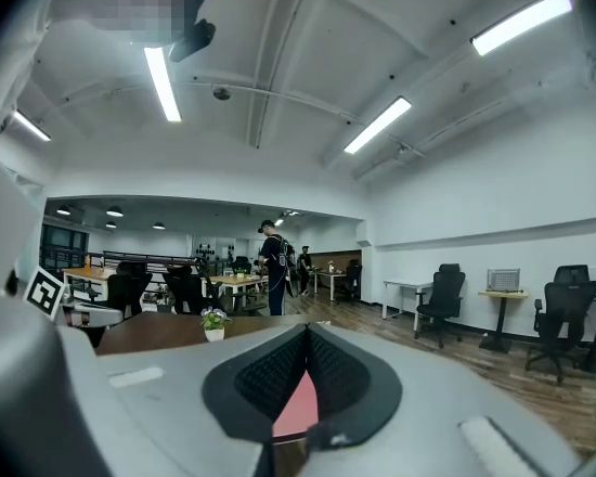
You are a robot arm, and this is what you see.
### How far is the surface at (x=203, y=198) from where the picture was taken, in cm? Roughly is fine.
~267 cm.

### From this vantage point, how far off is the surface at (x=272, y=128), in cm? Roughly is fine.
~255 cm.

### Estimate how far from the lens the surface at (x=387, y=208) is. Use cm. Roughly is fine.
~320 cm.

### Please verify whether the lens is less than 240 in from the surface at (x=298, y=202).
Yes.

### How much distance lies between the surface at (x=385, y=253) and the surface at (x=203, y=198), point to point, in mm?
~3817 mm.

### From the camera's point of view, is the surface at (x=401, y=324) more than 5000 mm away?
No.

